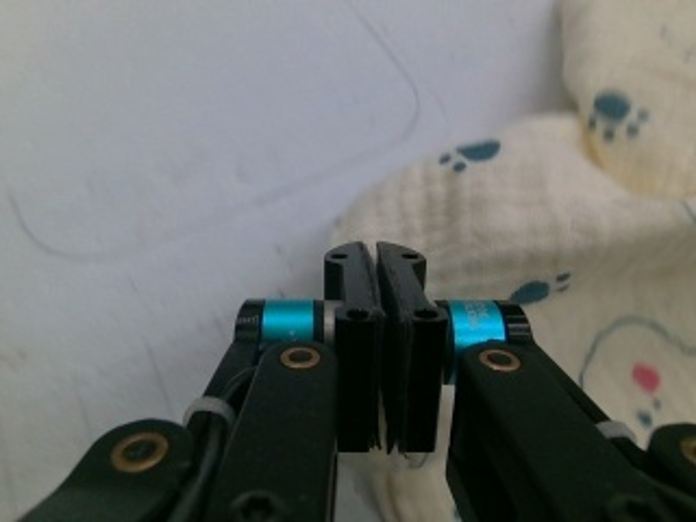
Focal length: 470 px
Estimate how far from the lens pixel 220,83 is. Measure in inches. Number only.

7

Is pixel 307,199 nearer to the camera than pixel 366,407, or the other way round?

pixel 366,407

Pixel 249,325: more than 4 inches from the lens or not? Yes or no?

no

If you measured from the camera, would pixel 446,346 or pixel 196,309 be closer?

pixel 446,346

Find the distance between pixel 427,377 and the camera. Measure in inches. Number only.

3

